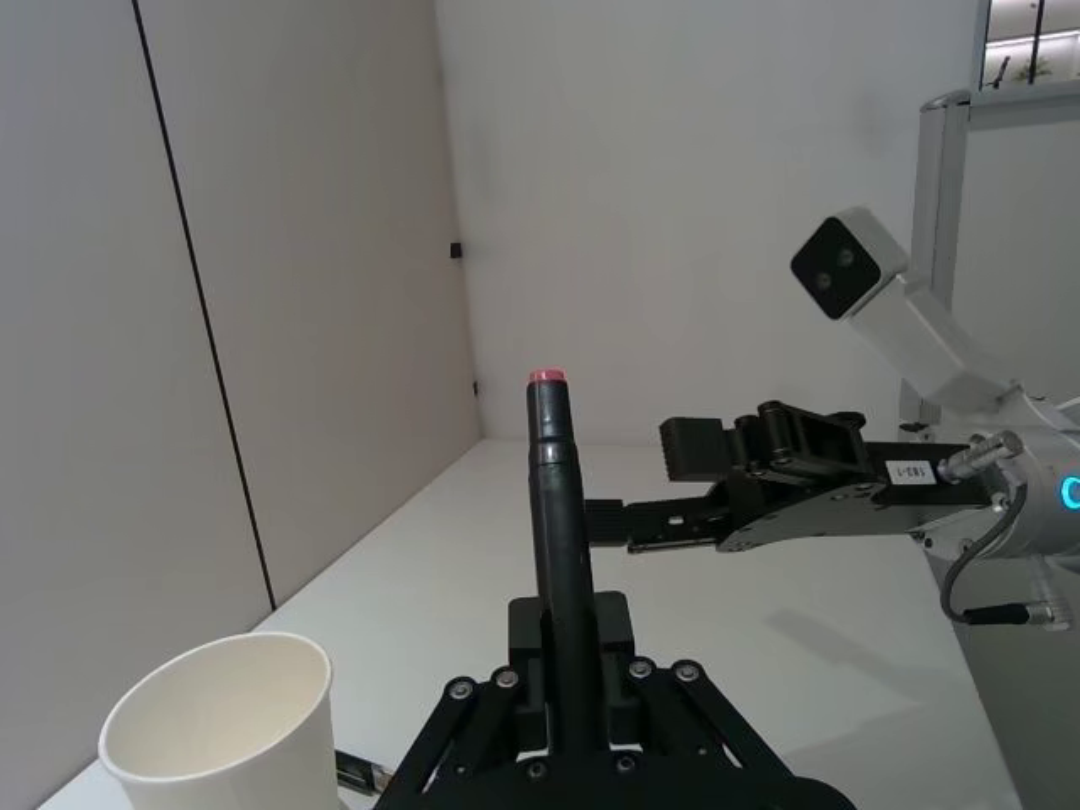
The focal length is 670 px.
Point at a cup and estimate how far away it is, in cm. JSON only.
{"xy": [223, 729], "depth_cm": 31.0}
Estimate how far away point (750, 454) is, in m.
0.201
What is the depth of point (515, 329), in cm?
84.1
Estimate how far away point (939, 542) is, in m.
0.290
